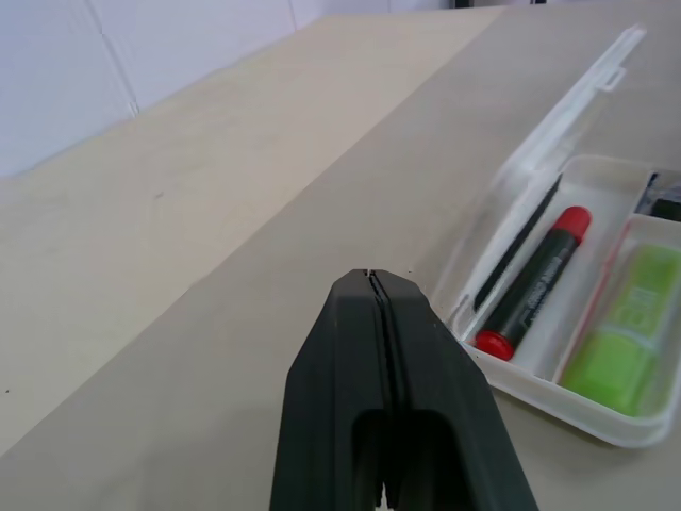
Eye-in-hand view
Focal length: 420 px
Operator: What's the red marker located at [504, 329]'s width, in cm? Leave out the unit.
Robot: 1.6
Operator: Quick check: how far is the lime-green marker located at [611, 372] from the red marker located at [504, 329], in cm? Leave out the unit.
Robot: 4.2
